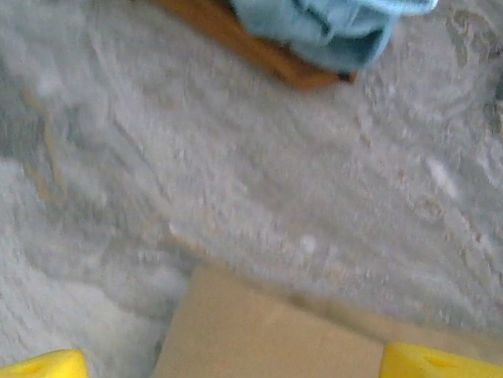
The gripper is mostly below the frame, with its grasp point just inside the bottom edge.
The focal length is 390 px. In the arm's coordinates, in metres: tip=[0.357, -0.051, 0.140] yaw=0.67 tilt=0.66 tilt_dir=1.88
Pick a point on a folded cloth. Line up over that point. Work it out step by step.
Folded cloth: at (324, 18)
Going straight down, the gripper lands at: (175, 325)
Gap right in the picture ~ 0.068 m
Gap up in the picture ~ 0.154 m
Picture right, in the arm's axes = (cos(yaw), sin(yaw)) = (cos(0.67), sin(0.67)) = (0.784, 0.621)
Picture up, in the arm's axes = (-sin(yaw), cos(yaw)) = (-0.621, 0.784)
Move = gap right * picture right + gap up * picture up = 0.068 * (0.784, 0.621) + 0.154 * (-0.621, 0.784) = (-0.042, 0.163) m
Target = tip + move = (0.357, -0.051) + (-0.042, 0.163) = (0.315, 0.112) m
Distance to move = sqrt((-0.042)**2 + 0.163**2) = 0.168 m
Lined up before the move (within 0.02 m)? 0.168 >= 0.02, so no
